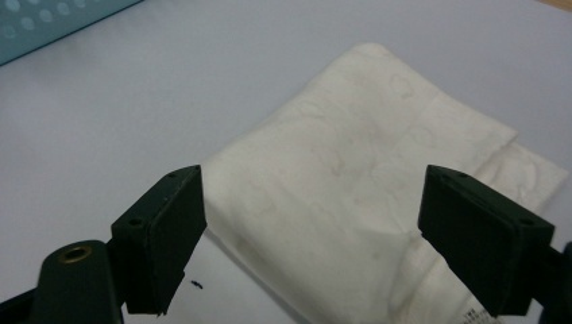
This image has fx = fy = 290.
(1) Judging from the image, how far is point (x=306, y=176) from point (x=401, y=35)? [centimetres] Just the number.
Solution: 18.4
(2) Estimate the distance from the camera to point (x=524, y=108). [centimetres] Just the number.
Solution: 20.3
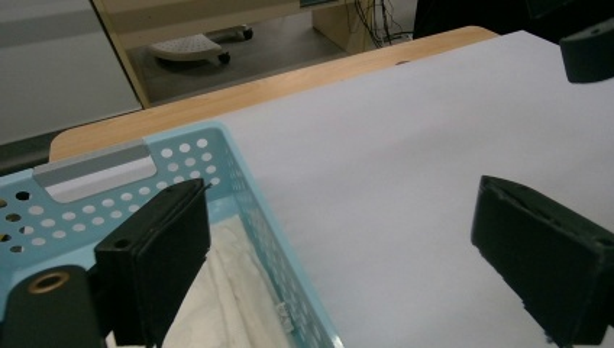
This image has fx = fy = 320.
(3) Judging from the image, how far is point (x=529, y=284) from point (x=296, y=235)? [centimetres] Just the number.
Solution: 22.7
(4) Estimate the distance from the camera to point (x=296, y=235). [centimetres] Just the number.
Solution: 29.0
